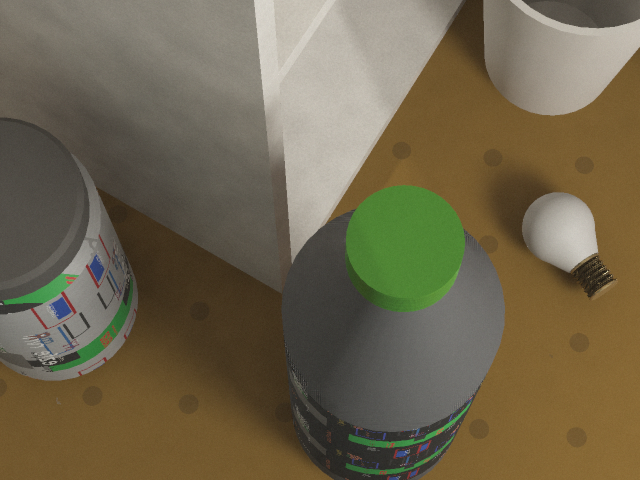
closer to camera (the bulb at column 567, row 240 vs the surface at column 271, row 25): the surface at column 271, row 25
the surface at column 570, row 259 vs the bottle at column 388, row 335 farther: the surface at column 570, row 259
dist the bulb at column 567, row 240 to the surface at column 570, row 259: 0.008 metres
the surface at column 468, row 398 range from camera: 0.419 metres
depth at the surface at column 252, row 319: 0.558 metres
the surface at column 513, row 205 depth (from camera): 0.573 metres
